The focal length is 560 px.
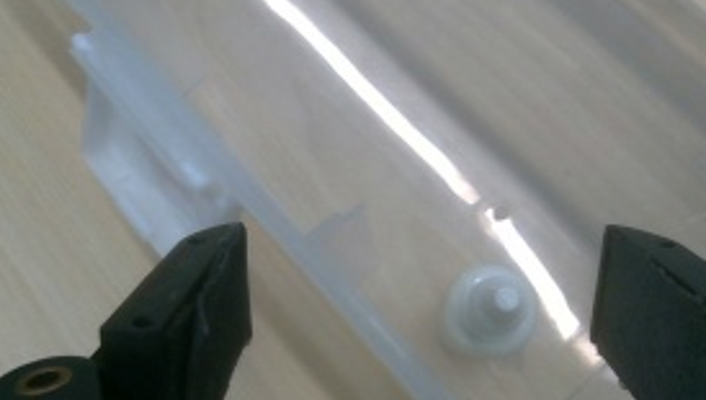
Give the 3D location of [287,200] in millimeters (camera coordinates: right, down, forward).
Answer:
(-29, 0, 250)

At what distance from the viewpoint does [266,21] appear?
275mm

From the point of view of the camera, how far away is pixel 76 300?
0.247 metres

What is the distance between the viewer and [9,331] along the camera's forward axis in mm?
246

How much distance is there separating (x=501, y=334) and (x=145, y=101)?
160 mm

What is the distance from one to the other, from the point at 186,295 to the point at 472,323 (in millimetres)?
173

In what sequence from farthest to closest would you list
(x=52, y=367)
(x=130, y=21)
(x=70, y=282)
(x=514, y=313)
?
(x=130, y=21) → (x=70, y=282) → (x=514, y=313) → (x=52, y=367)

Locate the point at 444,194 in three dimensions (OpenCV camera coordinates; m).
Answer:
(0.040, -0.002, 0.244)

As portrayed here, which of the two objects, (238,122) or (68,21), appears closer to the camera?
(238,122)

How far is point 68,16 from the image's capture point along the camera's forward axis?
0.286m

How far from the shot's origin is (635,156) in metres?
0.241

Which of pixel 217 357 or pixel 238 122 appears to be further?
pixel 238 122

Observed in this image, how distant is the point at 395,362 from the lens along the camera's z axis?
0.227m

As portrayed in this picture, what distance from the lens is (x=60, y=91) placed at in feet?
0.904

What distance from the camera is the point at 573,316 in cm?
22.6

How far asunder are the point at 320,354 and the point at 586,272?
116 mm

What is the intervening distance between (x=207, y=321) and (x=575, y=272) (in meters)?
0.189

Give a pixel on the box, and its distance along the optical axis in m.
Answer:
[496, 171], 0.245 m
